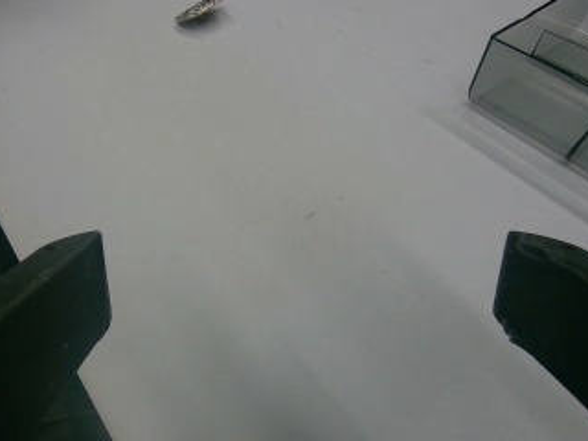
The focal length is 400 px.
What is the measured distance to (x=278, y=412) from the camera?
14.4 centimetres

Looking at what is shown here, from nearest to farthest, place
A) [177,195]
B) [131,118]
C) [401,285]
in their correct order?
[401,285]
[177,195]
[131,118]

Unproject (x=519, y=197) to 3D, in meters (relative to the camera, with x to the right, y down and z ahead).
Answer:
(0.110, -0.011, 0.204)

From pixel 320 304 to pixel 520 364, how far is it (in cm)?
7.8

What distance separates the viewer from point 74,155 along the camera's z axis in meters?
0.217

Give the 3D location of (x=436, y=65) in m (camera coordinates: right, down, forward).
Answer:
(0.092, -0.102, 0.267)

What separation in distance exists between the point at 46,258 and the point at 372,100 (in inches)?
8.40

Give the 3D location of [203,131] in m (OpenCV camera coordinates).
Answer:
(-0.053, -0.052, 0.229)

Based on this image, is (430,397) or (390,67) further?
(390,67)

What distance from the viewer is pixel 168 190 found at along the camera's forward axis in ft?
0.668

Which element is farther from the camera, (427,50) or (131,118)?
(427,50)

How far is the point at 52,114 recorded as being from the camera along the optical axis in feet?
0.777

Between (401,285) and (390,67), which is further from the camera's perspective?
(390,67)

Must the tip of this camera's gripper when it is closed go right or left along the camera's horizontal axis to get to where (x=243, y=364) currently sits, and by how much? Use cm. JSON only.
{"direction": "left", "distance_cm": 2.1}

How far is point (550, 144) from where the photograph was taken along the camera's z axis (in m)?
0.221

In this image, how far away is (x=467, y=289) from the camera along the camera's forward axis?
17.5 cm

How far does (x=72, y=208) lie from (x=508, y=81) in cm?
23.4

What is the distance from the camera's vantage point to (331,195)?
0.666ft

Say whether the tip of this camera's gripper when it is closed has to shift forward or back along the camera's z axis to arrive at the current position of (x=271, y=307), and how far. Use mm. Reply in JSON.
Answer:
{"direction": "forward", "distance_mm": 55}

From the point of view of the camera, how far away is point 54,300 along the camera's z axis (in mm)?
66

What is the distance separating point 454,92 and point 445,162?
0.061m

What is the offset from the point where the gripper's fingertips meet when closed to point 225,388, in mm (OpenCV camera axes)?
(-27, 57, 36)

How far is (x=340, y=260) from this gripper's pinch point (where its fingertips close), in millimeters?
73

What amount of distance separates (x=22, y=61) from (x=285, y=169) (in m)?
0.216

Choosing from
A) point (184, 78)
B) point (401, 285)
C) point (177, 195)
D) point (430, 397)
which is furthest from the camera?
point (184, 78)

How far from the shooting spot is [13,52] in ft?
0.906

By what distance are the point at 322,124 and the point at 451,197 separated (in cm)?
8.1
